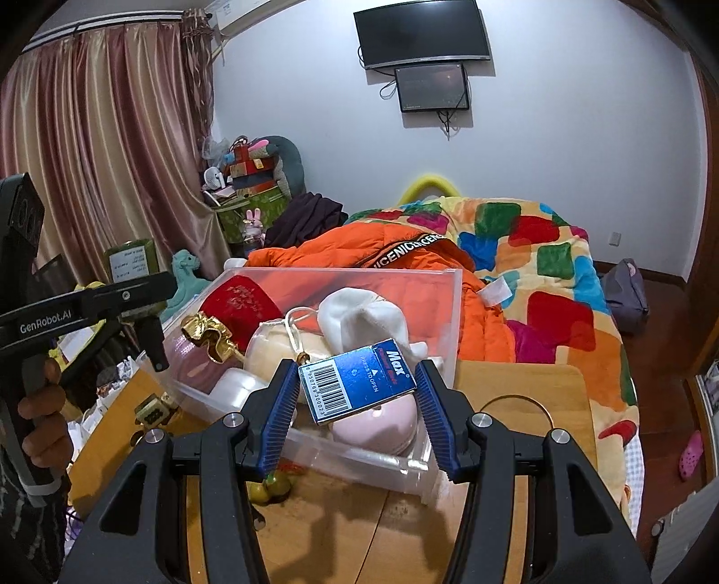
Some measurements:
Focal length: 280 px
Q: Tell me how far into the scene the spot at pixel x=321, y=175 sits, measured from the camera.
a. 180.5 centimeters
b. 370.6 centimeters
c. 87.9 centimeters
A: a
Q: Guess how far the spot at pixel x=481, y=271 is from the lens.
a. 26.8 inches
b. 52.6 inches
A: a
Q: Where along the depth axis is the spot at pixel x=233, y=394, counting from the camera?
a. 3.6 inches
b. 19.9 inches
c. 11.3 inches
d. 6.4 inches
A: d
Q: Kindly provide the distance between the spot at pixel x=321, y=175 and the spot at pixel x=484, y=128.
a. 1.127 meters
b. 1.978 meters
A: a
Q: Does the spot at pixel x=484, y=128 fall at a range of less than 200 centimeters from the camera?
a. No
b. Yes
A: b
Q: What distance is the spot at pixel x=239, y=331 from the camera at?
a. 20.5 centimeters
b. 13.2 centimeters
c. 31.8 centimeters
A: a
